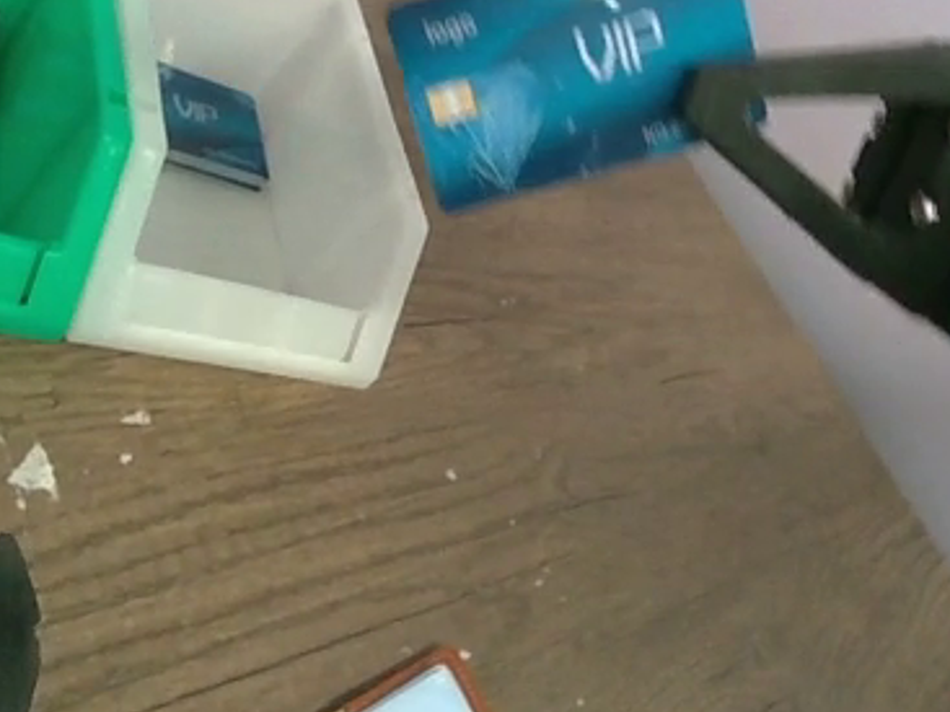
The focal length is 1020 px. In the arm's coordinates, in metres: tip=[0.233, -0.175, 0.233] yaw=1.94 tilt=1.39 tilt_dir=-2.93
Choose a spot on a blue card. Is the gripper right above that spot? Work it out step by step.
Blue card: at (547, 71)
Going straight down, the gripper lands: below the picture
Offset right in the picture: about 0.032 m
Offset up in the picture: about 0.161 m
Picture right, in the arm's axes = (cos(yaw), sin(yaw)) = (cos(1.94), sin(1.94)) = (-0.361, 0.933)
Picture up, in the arm's axes = (-sin(yaw), cos(yaw)) = (-0.933, -0.361)
Move = offset right * picture right + offset up * picture up = 0.032 * (-0.361, 0.933) + 0.161 * (-0.933, -0.361) = (-0.162, -0.028) m
Goal = tip + move = (0.233, -0.175) + (-0.162, -0.028) = (0.071, -0.203) m
Distance to move = sqrt((-0.162)^2 + (-0.028)^2) = 0.164 m
Lined up (within 0.02 m)? 0.164 >= 0.02, so no
